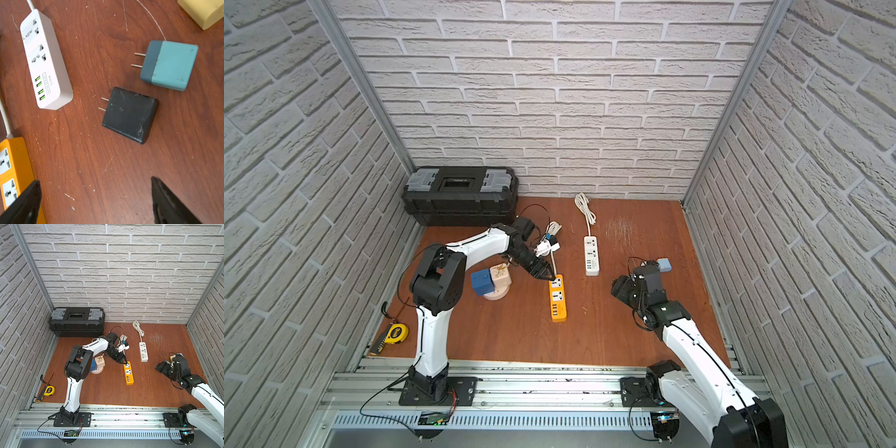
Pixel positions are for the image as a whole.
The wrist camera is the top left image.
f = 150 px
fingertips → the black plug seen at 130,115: 8.0 centimetres
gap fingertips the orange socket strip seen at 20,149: 22.1 centimetres
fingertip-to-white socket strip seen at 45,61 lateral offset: left by 8.3 centimetres
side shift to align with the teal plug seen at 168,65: right by 6.6 centimetres
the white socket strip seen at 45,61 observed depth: 22.3 centimetres
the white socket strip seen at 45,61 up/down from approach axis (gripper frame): up by 4.3 centimetres
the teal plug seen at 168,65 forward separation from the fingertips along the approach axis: 8.3 centimetres
